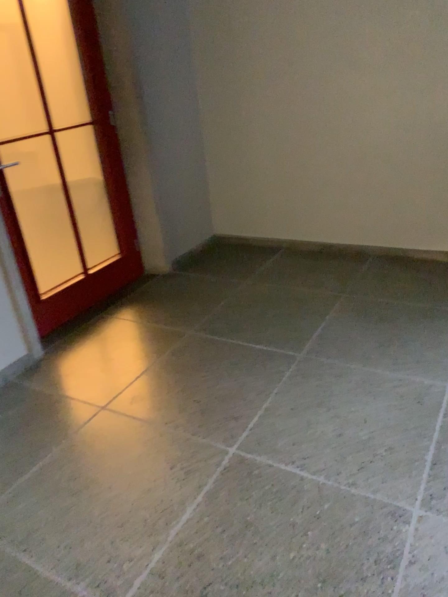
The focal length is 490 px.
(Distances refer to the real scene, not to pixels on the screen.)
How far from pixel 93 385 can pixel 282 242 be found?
203 cm

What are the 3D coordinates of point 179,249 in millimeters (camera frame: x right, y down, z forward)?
(-338, -332, 3842)

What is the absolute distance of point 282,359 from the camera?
2457 millimetres

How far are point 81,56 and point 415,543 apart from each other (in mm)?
2974

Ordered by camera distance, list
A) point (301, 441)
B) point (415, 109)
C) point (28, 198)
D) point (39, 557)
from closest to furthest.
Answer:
point (39, 557) < point (301, 441) < point (28, 198) < point (415, 109)

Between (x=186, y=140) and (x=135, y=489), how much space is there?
8.95 feet

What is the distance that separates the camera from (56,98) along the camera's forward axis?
109 inches

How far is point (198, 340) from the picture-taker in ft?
8.85

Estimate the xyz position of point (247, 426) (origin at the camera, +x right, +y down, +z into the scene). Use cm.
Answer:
(10, 55, 202)

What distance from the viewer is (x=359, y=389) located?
218cm

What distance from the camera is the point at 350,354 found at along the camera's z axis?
2434mm

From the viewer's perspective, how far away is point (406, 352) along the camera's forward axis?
240 centimetres

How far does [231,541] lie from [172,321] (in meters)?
1.53

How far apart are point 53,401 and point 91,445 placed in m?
0.41

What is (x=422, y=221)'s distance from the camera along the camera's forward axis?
3266 millimetres

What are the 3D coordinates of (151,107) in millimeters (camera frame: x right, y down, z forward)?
(-482, -1249, 3326)

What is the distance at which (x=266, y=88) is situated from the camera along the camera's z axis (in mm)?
3424

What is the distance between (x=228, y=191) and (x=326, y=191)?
803 millimetres

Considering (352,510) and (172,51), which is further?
(172,51)

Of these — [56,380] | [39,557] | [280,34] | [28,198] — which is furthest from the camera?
[280,34]

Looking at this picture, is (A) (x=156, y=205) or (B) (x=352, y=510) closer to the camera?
(B) (x=352, y=510)

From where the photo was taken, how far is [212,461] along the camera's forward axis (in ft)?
6.11
